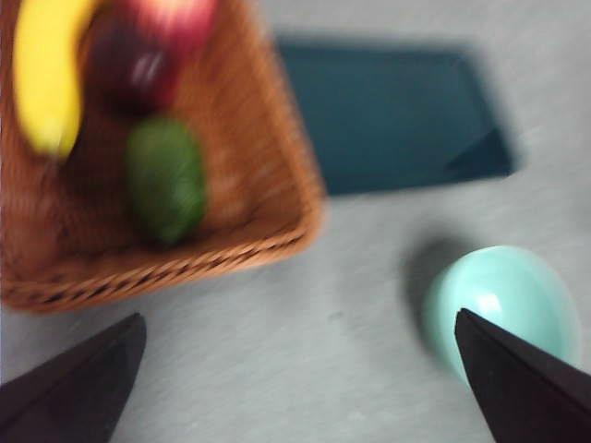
fingertip distance (the avocado): 165 mm
